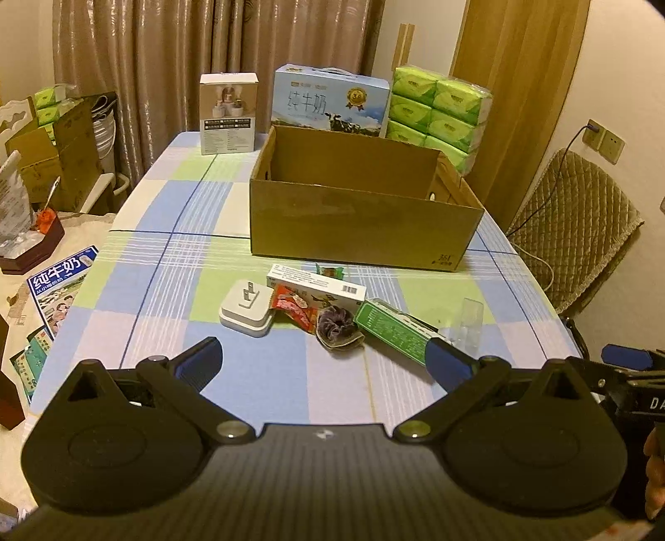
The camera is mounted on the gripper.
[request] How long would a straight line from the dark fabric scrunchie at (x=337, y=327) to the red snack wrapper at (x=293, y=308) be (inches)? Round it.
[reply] 2
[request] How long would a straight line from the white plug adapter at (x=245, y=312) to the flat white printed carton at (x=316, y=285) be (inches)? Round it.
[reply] 4
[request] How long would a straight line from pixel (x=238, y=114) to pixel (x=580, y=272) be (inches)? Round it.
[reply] 42
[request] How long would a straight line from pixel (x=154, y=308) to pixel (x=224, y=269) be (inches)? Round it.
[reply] 5
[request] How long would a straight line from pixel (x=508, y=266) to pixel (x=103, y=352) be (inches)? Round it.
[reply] 27
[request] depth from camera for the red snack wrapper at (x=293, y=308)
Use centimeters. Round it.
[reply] 37
